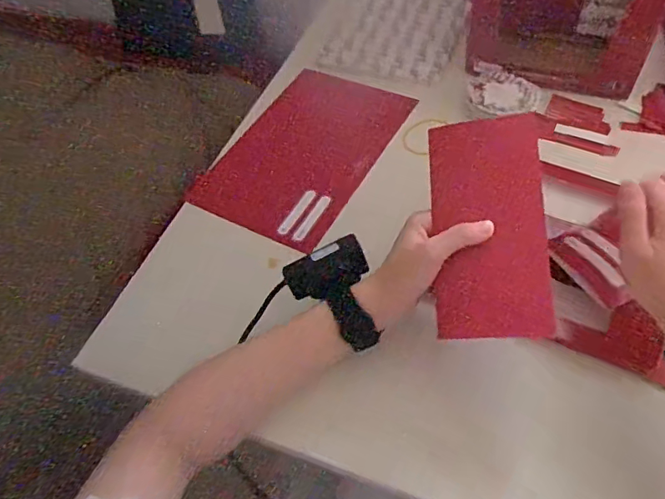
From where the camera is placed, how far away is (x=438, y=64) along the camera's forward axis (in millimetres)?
640

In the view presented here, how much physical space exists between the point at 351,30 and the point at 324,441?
56.1 centimetres

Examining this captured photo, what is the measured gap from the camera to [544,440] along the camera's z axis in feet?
1.196

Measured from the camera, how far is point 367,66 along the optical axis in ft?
2.168

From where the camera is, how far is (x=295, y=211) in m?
0.548

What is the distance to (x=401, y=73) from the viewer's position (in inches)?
25.37

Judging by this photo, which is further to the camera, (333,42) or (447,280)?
(333,42)

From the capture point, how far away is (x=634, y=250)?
34.5 centimetres

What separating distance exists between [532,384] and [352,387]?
0.472 ft

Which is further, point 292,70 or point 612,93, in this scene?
point 292,70

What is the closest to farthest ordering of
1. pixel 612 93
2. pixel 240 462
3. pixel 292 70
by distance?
pixel 240 462, pixel 612 93, pixel 292 70

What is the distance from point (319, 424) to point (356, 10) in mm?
598

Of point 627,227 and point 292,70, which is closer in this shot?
point 627,227

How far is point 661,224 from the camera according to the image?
0.341 m

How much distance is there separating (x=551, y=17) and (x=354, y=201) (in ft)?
1.098

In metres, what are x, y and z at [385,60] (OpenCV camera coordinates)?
(0.071, -0.252, 0.664)

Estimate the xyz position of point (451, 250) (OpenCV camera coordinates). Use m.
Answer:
(0.092, 0.001, 0.378)

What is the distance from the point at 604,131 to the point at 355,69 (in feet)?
1.039

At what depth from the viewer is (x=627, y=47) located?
1.847 ft

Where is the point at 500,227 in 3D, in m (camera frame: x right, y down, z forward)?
(0.127, -0.017, 0.371)

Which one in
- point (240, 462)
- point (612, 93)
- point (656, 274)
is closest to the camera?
point (656, 274)

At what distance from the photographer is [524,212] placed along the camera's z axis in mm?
368

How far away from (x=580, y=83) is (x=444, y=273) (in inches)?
15.12
